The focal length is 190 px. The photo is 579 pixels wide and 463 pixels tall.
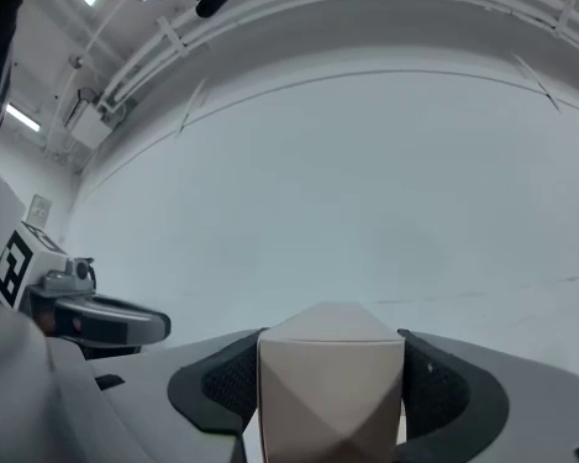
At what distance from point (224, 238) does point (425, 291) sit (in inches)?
28.92

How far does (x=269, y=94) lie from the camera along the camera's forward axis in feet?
3.109

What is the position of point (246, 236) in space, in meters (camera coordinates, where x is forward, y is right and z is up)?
(0.707, -0.163, -0.018)

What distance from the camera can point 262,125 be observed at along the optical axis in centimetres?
87.3

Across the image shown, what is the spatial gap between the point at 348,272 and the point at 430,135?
2.046ft

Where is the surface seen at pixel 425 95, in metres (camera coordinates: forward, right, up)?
(0.611, 0.591, 0.645)

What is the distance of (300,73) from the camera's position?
3.054 ft

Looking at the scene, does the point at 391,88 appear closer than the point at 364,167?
No

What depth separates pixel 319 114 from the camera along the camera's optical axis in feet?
2.525

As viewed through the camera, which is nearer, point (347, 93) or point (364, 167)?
point (364, 167)

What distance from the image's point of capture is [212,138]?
99.3 cm

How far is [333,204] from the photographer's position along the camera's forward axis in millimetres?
619

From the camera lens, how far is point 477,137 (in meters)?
0.477

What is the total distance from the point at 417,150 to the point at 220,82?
1.655 m

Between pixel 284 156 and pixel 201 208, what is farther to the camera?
pixel 201 208

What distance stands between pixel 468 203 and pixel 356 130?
19.97 inches

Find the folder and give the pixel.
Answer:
(330, 421)

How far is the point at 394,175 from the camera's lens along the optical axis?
568mm
